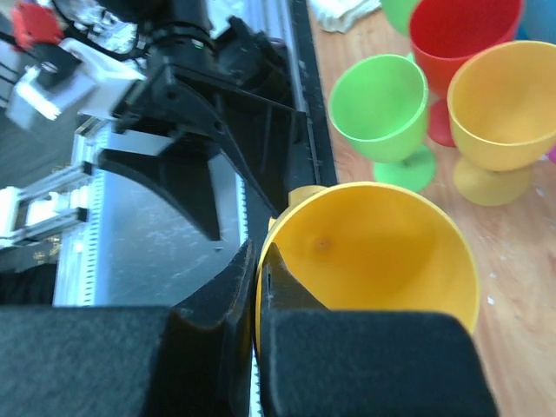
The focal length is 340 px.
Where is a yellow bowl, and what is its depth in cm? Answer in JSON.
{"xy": [366, 245], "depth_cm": 16.6}
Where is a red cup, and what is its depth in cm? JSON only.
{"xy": [450, 30], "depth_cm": 32.4}
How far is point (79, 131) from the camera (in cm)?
78.8
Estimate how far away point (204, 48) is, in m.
0.261
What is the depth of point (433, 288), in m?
0.140
